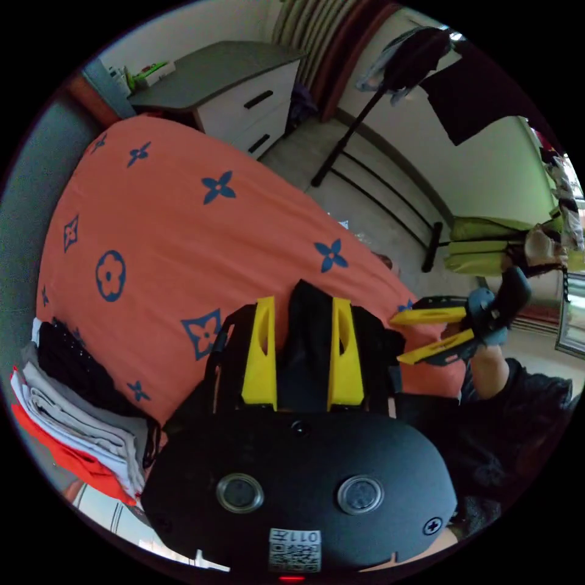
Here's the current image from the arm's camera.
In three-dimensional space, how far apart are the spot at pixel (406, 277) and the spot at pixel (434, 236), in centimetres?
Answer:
Around 62.8 cm, point to point.
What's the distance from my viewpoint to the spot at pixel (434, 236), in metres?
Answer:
Depth: 1.353 m.
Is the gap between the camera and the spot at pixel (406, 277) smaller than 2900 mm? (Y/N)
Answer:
Y
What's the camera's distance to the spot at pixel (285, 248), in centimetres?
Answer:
Looks like 28.4 cm.
